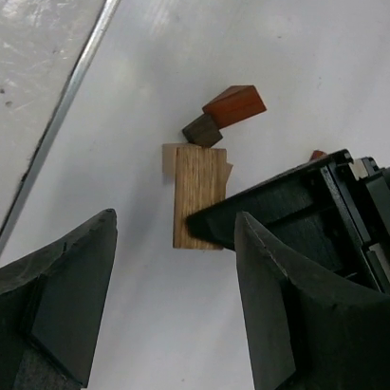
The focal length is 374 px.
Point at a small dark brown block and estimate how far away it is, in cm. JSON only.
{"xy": [201, 131], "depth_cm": 37.3}
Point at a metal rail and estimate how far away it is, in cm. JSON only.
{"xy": [65, 106], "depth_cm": 33.2}
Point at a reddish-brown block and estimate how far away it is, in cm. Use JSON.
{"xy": [233, 104], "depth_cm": 37.3}
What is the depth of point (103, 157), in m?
0.354
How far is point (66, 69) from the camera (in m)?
0.323
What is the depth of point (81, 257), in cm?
10.1
